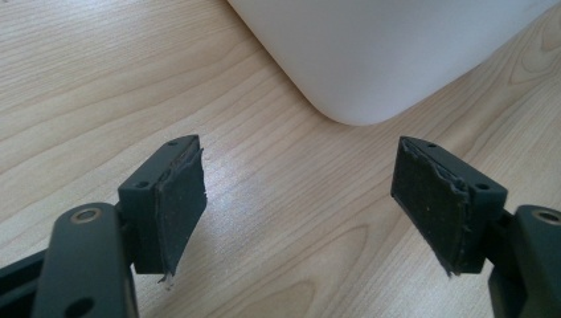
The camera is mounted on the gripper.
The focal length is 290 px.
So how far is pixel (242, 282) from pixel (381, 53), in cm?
Just about 10.8 centimeters.
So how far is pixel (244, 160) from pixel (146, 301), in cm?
Just about 7.1 centimeters.
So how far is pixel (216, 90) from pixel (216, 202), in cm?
Just about 6.2 centimeters.
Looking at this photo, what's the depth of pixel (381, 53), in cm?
Somewhere near 11.2 centimeters.
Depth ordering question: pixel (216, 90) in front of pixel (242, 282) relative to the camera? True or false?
false
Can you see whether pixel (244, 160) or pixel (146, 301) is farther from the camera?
Pixel (244, 160) is farther.
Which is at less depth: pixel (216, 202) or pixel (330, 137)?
The nearer one is pixel (216, 202).
